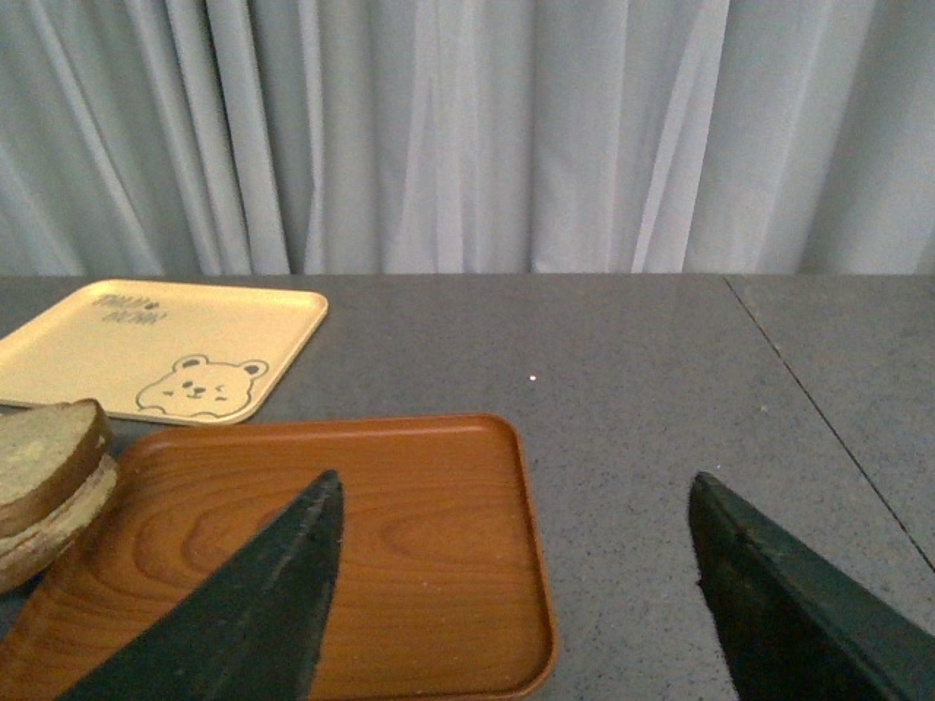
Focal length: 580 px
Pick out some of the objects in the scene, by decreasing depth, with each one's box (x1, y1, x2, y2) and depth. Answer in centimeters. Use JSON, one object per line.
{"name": "white curtain", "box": [0, 0, 935, 276], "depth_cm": 62.3}
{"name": "brown tray", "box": [0, 280, 327, 425], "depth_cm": 57.7}
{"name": "brown tray", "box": [0, 416, 557, 700], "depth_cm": 35.0}
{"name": "bread sandwich", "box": [0, 399, 121, 593], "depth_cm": 33.1}

